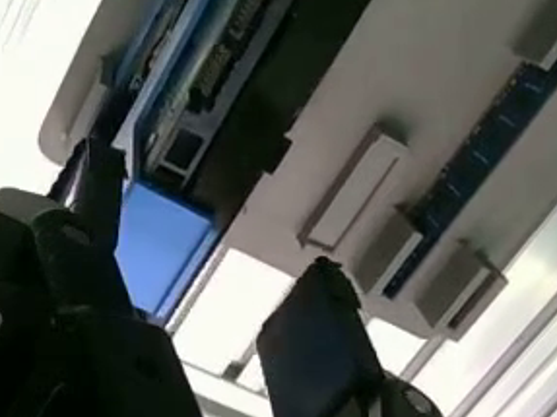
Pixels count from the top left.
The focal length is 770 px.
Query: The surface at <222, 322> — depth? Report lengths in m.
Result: Roughly 0.363 m
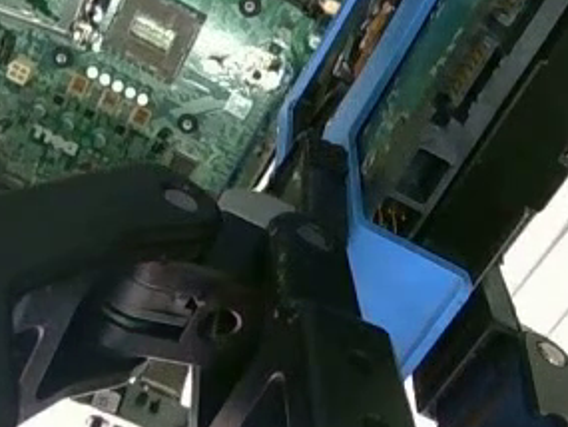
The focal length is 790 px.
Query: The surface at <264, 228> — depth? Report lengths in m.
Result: Roughly 0.120 m
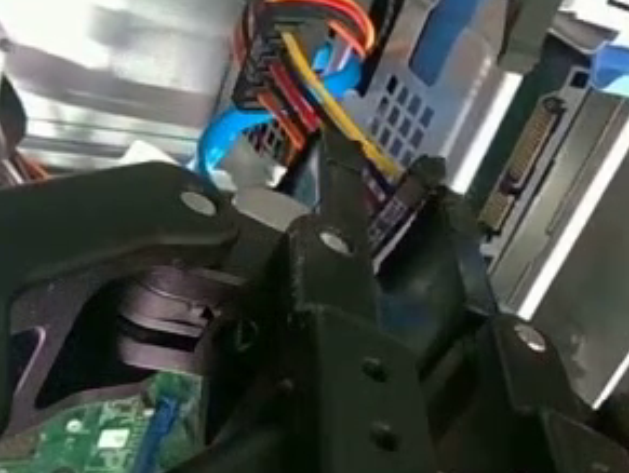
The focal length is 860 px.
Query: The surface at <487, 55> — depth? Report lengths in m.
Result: Roughly 0.211 m
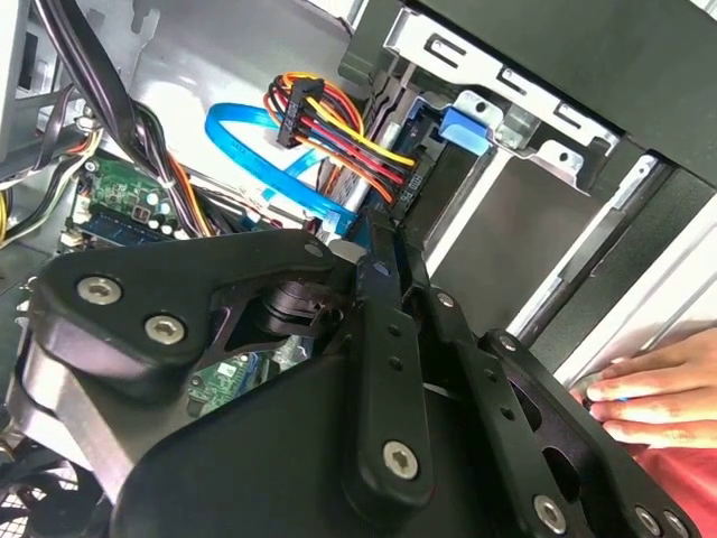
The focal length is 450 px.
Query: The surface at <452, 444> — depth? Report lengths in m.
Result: Roughly 0.079 m
